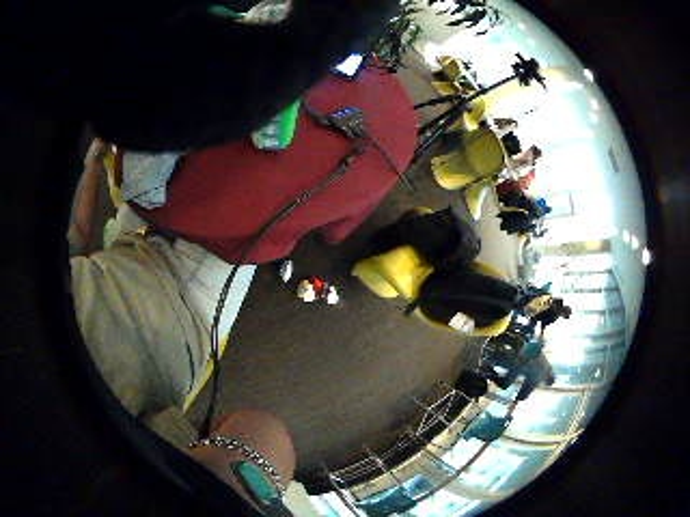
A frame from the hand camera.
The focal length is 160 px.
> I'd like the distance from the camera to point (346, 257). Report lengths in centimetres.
Point (346, 257) sits about 117.0 centimetres away.
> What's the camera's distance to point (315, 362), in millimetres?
Its depth is about 1010 millimetres.
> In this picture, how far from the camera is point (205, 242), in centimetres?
It's 21.9 centimetres away.
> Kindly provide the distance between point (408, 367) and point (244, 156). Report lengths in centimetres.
I'd say 174.7 centimetres.
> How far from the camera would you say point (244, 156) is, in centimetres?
Its depth is about 21.7 centimetres.
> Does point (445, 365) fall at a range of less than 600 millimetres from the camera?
no
